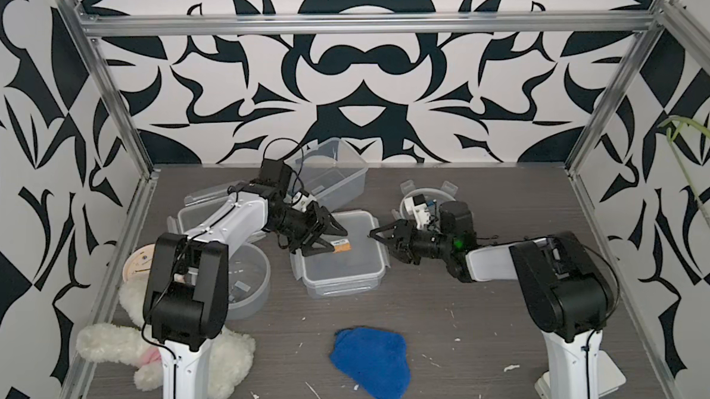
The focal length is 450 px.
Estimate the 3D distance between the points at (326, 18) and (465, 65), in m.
0.336
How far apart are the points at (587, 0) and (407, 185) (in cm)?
55.3
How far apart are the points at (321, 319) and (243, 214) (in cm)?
36.2
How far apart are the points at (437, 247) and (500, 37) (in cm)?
48.5
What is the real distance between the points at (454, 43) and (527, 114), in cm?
29.4
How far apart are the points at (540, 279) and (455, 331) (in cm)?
37.0
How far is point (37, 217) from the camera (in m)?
0.840
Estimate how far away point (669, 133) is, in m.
0.895
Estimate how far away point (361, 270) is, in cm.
93.6
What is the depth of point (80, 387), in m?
0.877
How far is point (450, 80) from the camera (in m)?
1.079
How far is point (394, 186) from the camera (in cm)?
117.0
